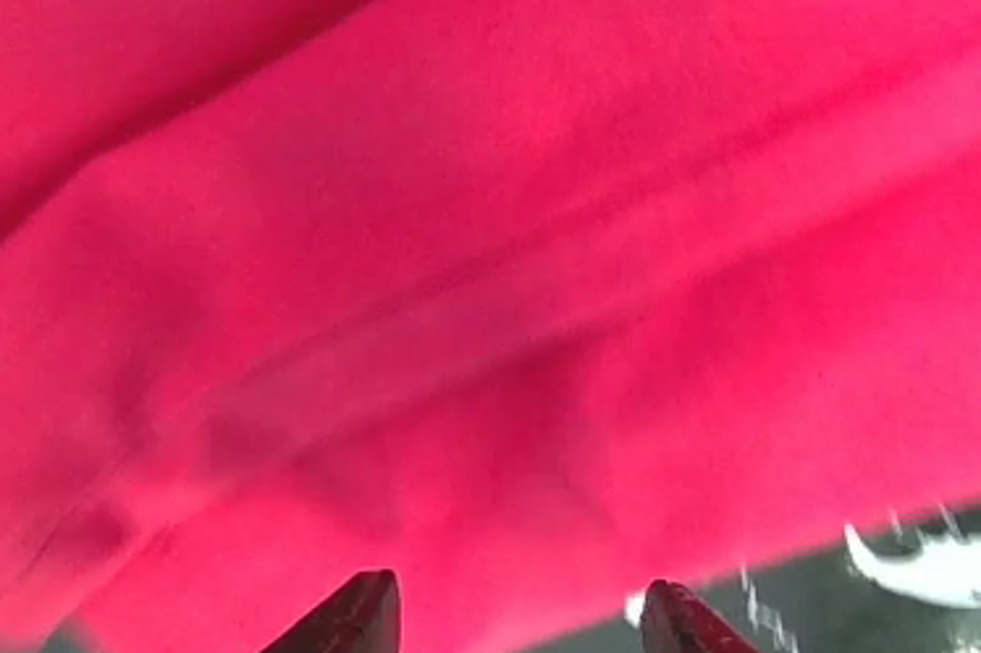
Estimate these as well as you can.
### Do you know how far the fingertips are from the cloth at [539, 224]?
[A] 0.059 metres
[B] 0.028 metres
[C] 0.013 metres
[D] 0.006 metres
[A]

